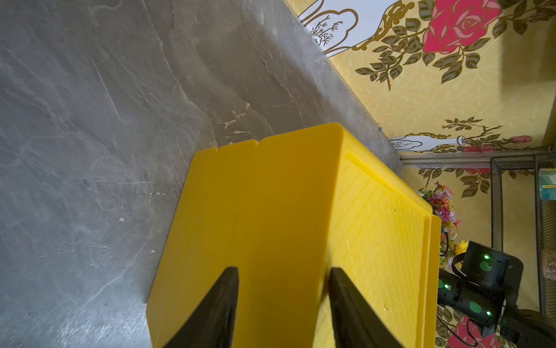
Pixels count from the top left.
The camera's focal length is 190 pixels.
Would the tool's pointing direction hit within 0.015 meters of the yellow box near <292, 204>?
No
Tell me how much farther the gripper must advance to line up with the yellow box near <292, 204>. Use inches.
Something like 0.8 inches.
